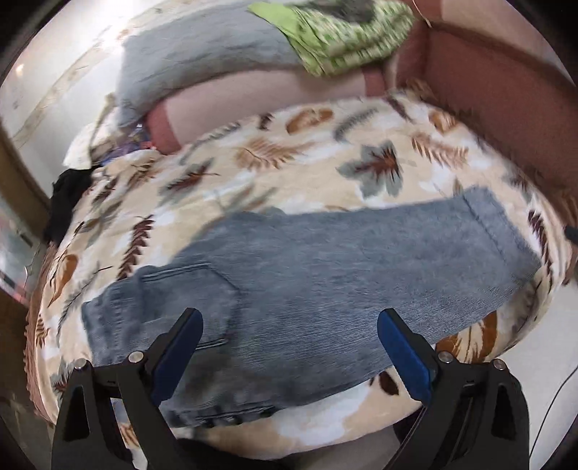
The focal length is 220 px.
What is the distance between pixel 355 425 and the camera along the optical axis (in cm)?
16.1

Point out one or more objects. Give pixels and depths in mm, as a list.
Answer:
- jeans (325, 260): 243 mm
- blanket (289, 156): 407 mm

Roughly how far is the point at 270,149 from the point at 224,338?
38.0cm

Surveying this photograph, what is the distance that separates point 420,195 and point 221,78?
610 millimetres

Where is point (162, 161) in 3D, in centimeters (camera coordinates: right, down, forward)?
(-37.2, -25.8, 54.3)

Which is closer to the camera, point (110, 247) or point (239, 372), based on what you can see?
point (239, 372)

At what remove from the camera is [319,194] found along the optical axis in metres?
0.332

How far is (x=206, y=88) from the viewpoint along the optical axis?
495 millimetres

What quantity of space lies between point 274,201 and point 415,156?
291 millimetres

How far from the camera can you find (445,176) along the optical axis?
30.9cm

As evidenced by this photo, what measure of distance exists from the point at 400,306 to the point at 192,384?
0.718 feet

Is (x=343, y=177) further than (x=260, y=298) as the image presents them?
Yes

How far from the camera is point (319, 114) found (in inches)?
20.33

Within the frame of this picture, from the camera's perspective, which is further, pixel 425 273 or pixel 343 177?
pixel 343 177

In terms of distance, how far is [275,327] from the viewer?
20.9 centimetres

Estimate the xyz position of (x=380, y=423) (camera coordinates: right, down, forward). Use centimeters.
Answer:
(9.5, 17.8, 15.9)

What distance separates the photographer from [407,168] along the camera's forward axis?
0.336 metres

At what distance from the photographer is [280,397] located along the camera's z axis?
0.166 m
